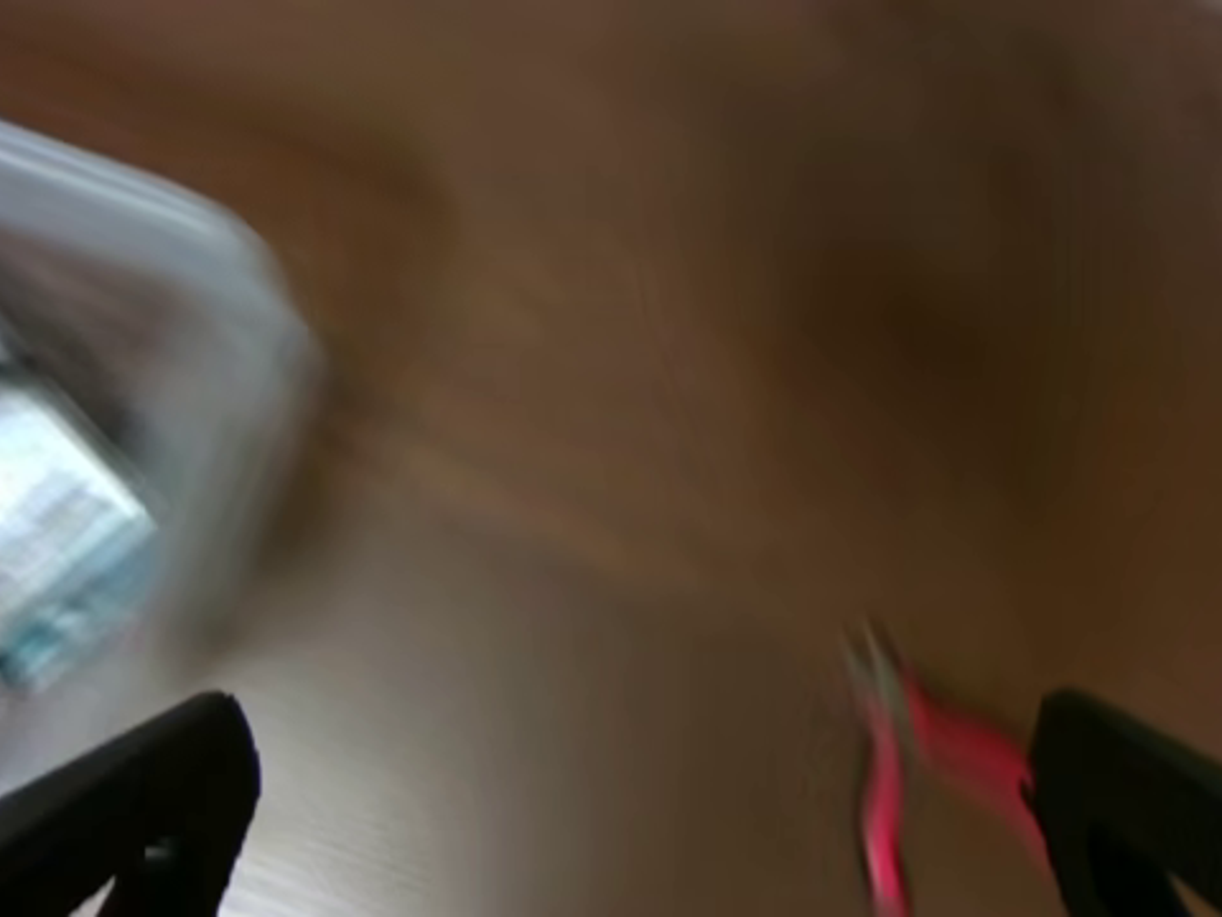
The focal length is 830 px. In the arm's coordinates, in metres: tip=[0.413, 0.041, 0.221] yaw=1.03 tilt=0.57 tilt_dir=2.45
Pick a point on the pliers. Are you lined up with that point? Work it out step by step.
Pliers: pixel (930, 739)
Going straight down, the gripper lands at: (571, 624)
Offset right in the image ≈ 0.144 m
Offset up in the image ≈ -0.044 m
Image right, in the arm's axes = (cos(yaw), sin(yaw)) = (cos(1.03), sin(1.03)) = (0.515, 0.857)
Image up, in the arm's axes = (-sin(yaw), cos(yaw)) = (-0.857, 0.515)
Move = offset right × image right + offset up × image up = 0.144 × (0.515, 0.857) + (-0.044) × (-0.857, 0.515) = (0.112, 0.101) m
New position = tip + move = (0.413, 0.041) + (0.112, 0.101) = (0.525, 0.142) m
Length of the move = √(0.112² + 0.101²) = 0.151 m
Lined up (within 0.02 m)? 0.151 ≥ 0.02, so no
